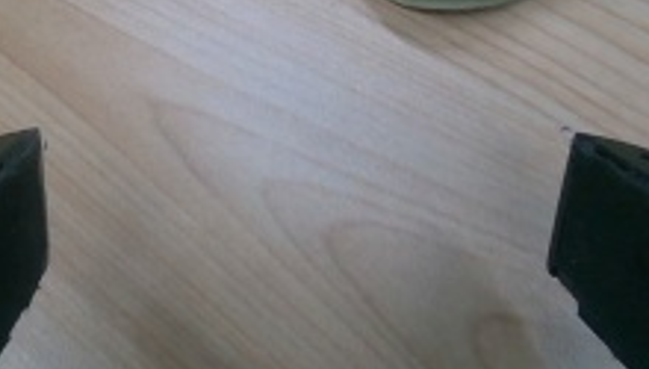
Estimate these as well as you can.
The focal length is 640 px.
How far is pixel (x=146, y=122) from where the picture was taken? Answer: 13.1 centimetres
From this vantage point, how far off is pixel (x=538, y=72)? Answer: 13.8 centimetres
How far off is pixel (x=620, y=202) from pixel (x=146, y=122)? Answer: 8.8 centimetres
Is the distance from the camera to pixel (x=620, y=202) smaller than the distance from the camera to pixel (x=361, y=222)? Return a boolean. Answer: true
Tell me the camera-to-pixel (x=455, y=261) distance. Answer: 12.1 centimetres
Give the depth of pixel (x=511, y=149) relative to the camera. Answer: 13.1 centimetres
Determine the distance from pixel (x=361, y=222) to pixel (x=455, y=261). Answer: 1.8 centimetres
